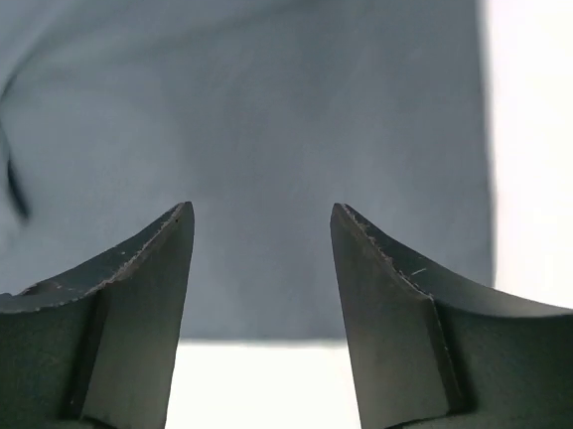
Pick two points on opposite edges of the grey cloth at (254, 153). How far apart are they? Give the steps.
True size: about 39.8 cm
Edges: (12, 153), (485, 153)
Size in pixels = 485 - 12 = 473 px
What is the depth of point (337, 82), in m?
0.267
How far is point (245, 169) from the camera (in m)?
0.298
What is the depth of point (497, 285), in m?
0.268
